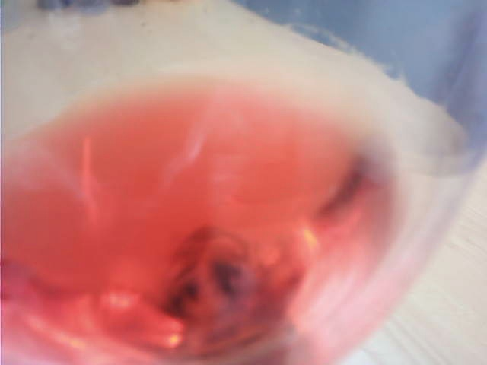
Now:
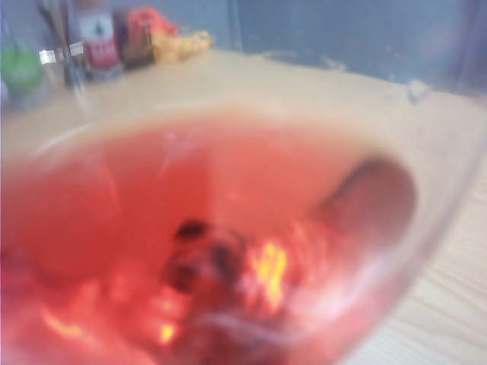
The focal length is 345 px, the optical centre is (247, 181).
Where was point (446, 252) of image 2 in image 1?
[409, 303]
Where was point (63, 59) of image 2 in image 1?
out of view
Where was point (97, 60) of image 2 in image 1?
out of view
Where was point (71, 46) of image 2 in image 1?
out of view
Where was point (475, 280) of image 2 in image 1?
[432, 343]
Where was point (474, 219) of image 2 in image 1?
[446, 267]
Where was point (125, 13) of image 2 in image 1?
out of view
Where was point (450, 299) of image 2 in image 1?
[402, 361]
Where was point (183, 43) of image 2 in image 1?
out of view
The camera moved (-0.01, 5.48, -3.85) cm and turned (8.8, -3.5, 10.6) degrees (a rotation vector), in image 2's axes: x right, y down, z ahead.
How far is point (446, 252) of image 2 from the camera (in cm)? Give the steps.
Match in image 1: (409, 303)
Lens distortion: small
Corrected for the turn = (409, 303) rotated by (-8.8, 3.5, -10.6) degrees = (474, 333)
Shift in y = 333 - 252 = 81 px
Pixels from centre = 333 - 181 = 152 px
Depth = (focal length · move down - pixels from centre · move ahead) / shift = (345 · 5.48 - 152 · (-3.85)) / 81 = (1890.6 - (-585.2)) / 81 = 2475.8 / 81 = 30.6 cm
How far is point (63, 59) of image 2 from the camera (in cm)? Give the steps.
Match in image 1: out of view, so can't triangulate
Estimated depth ≈ 69.1 cm
